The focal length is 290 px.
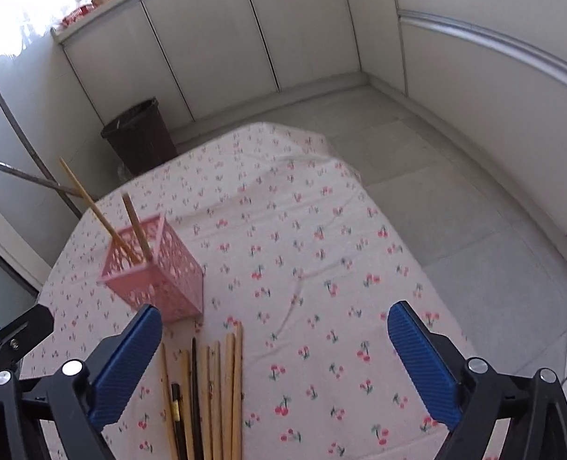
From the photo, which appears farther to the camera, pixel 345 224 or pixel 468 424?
pixel 345 224

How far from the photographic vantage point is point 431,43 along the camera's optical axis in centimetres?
60.8

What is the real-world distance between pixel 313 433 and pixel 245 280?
0.599ft

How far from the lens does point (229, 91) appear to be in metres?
1.13

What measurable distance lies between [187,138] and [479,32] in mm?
1211

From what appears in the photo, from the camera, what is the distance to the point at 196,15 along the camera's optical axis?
0.85 m

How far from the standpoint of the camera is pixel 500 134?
52.3 centimetres

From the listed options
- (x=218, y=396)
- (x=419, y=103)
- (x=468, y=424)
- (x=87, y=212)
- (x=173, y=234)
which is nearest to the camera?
(x=468, y=424)

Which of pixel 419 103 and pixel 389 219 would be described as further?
pixel 419 103

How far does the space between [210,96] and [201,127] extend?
157mm

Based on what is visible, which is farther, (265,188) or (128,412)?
(265,188)

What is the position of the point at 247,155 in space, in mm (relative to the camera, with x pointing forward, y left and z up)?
(492, 64, 130)

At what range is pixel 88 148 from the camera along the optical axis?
92.6 cm

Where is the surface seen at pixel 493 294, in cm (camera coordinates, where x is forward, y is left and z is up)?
(45.7, -42.5, -13.0)

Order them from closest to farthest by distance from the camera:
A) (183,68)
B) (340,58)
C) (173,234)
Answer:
(173,234)
(183,68)
(340,58)

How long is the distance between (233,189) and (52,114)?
86.7cm

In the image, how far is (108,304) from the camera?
0.35 m

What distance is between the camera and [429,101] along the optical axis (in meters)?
0.78

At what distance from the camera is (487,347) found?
397 mm

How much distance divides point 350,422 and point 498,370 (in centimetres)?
38.4

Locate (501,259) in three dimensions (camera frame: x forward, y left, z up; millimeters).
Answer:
(499, -481, -65)

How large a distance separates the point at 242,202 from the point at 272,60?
94.2cm

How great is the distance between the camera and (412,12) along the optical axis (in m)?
0.60
